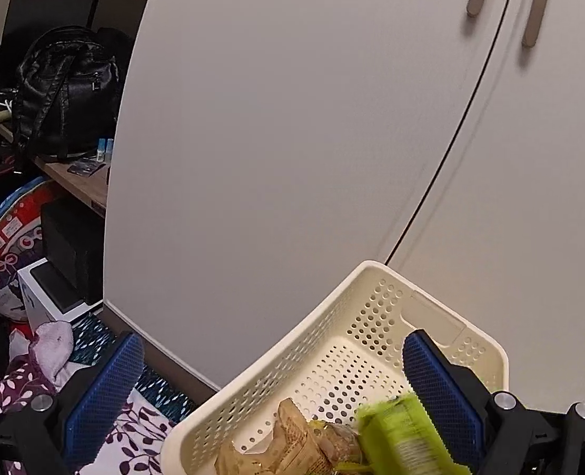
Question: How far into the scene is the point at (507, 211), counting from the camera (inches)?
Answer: about 11.2 inches

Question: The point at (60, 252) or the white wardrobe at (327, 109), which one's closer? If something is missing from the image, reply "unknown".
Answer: the white wardrobe at (327, 109)

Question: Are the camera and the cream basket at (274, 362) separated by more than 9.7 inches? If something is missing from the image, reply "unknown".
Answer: no

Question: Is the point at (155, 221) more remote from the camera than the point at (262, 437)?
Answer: yes

